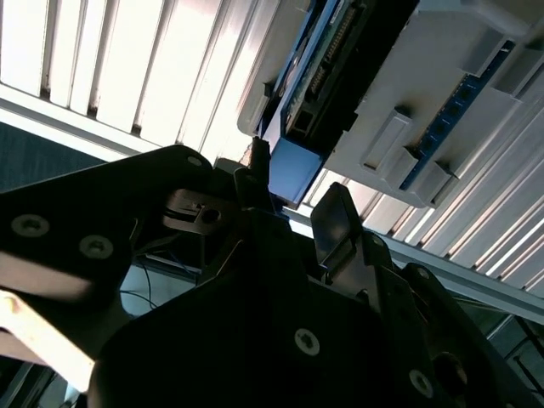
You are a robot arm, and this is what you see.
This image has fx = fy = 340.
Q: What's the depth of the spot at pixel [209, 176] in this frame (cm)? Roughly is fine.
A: 11 centimetres
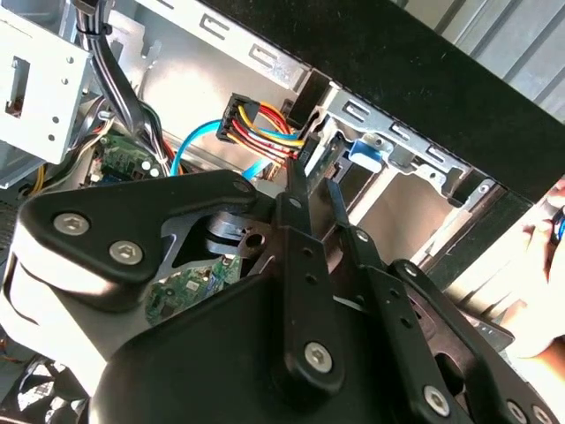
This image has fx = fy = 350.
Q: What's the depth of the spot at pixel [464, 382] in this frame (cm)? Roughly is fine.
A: 9 centimetres
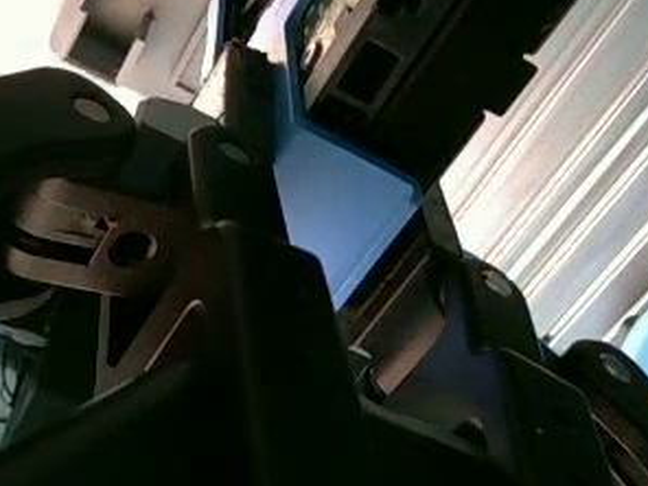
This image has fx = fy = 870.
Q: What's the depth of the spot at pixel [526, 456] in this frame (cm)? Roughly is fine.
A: 9 centimetres
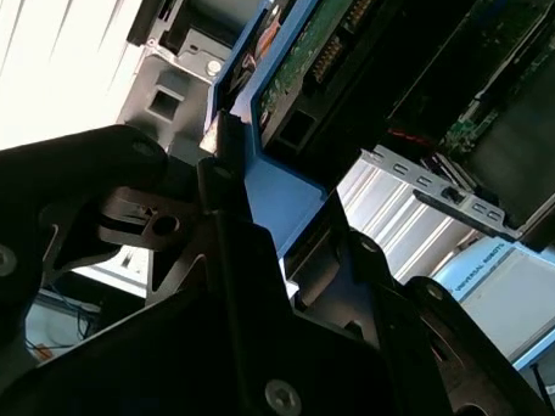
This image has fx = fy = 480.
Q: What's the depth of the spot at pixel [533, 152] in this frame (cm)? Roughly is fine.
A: 44 centimetres
